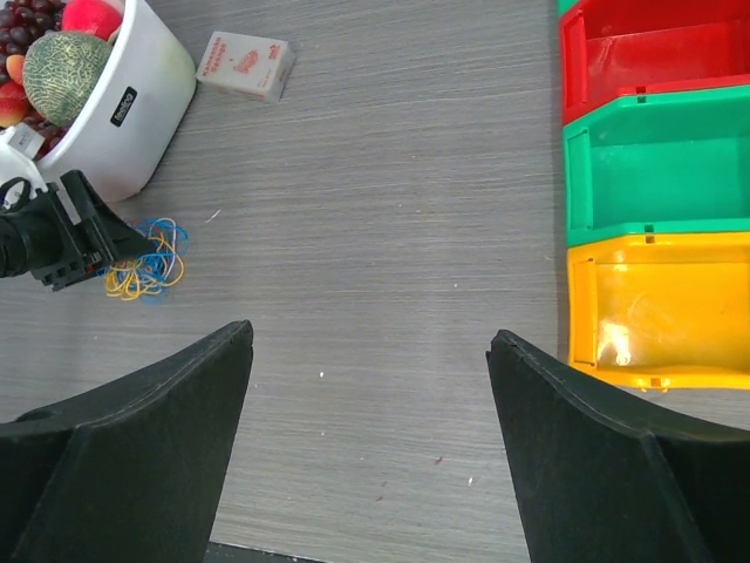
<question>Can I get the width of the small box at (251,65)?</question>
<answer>Close to 7.2 cm.</answer>
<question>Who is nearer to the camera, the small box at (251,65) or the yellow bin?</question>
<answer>The yellow bin sits closer.</answer>
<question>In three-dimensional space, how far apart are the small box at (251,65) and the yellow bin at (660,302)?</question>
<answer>Straight line: 52.1 cm.</answer>
